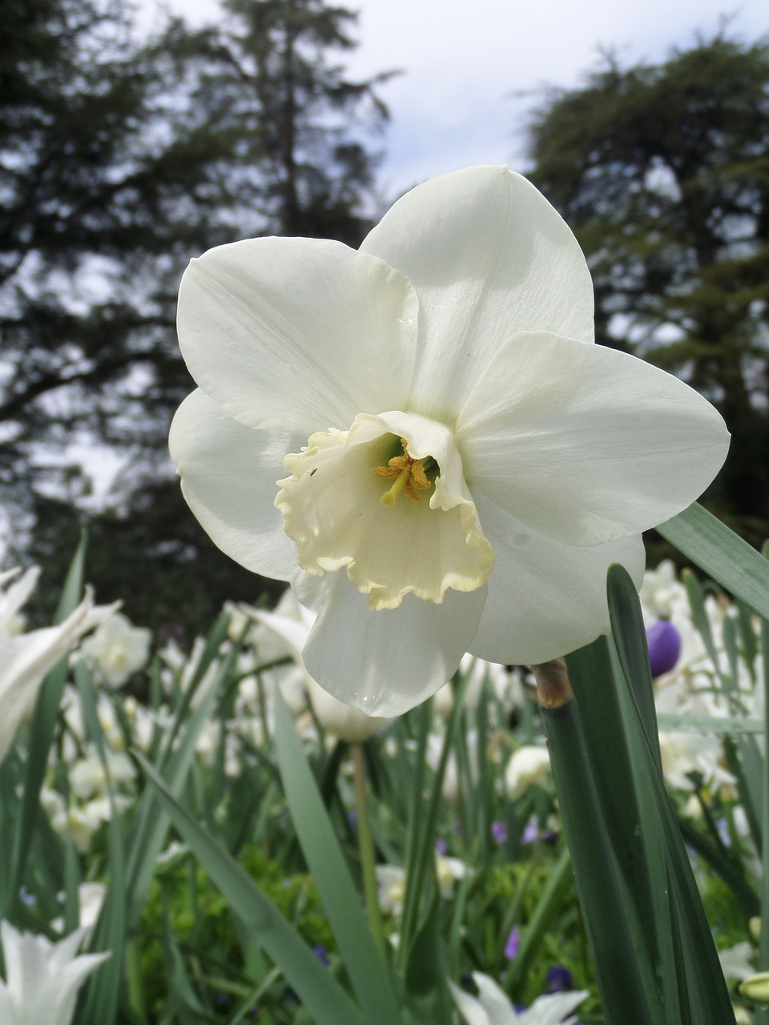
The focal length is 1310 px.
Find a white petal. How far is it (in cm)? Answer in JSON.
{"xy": [585, 439], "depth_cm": 25.3}
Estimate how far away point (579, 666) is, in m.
0.26
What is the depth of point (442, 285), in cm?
26.7
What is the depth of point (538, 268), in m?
0.26
